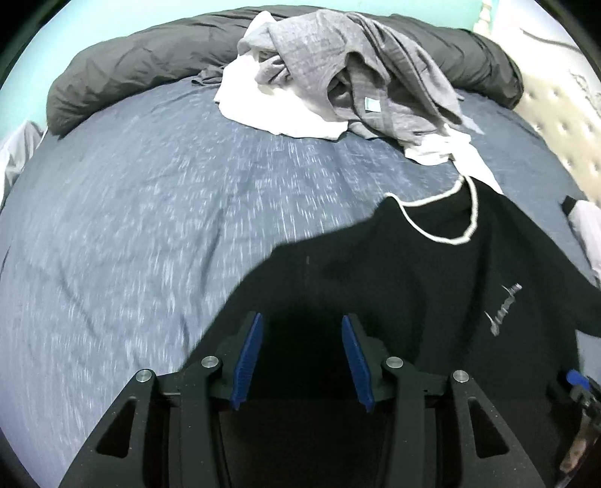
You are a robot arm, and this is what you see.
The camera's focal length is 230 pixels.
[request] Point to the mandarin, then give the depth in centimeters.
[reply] mandarin not visible
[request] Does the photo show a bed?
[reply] yes
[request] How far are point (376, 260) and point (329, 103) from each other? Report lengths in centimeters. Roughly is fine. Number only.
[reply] 23
